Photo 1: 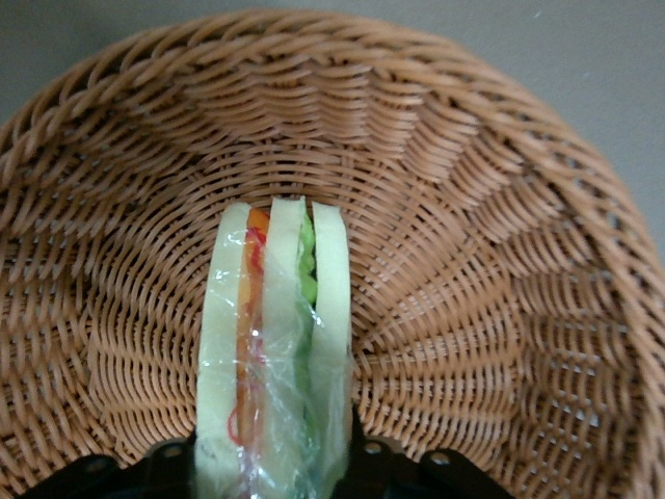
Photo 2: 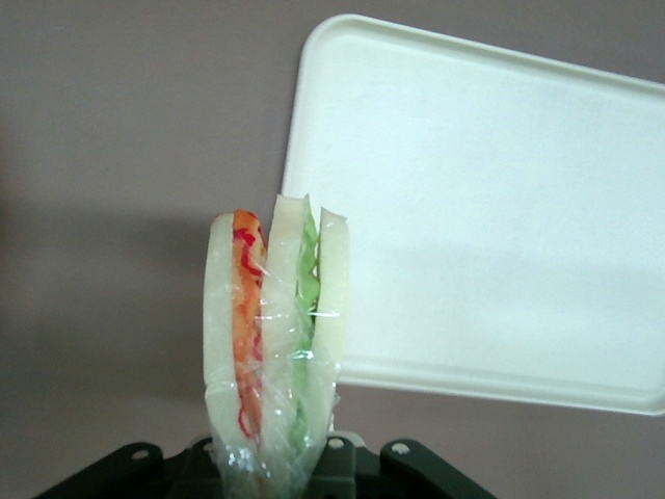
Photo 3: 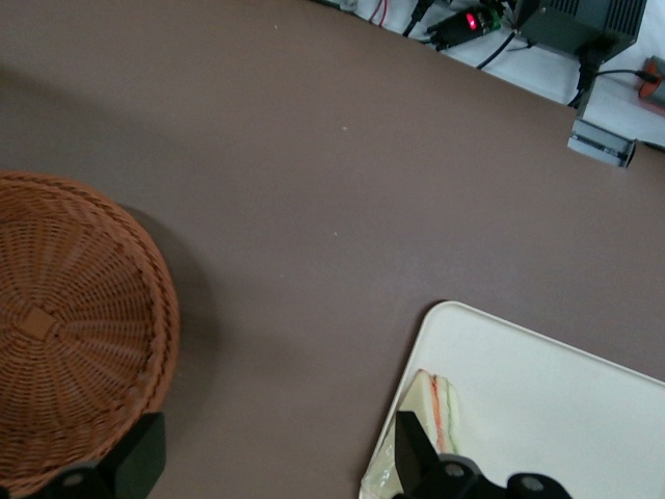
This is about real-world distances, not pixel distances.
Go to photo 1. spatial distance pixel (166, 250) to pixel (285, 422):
10.9 cm
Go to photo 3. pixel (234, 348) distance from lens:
43.8 cm
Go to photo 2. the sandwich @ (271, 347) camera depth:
10.8 cm
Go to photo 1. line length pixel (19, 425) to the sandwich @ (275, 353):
13.7 cm
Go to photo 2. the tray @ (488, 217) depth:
31.7 cm
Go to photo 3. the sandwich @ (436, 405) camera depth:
45.3 cm
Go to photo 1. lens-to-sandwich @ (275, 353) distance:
12.9 cm
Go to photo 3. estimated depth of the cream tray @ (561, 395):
47.1 cm
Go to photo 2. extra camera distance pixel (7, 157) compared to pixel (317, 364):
17.1 cm
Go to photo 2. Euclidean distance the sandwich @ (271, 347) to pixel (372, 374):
23.1 cm
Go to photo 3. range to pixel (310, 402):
44.3 cm
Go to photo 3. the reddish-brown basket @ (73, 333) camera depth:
40.9 cm
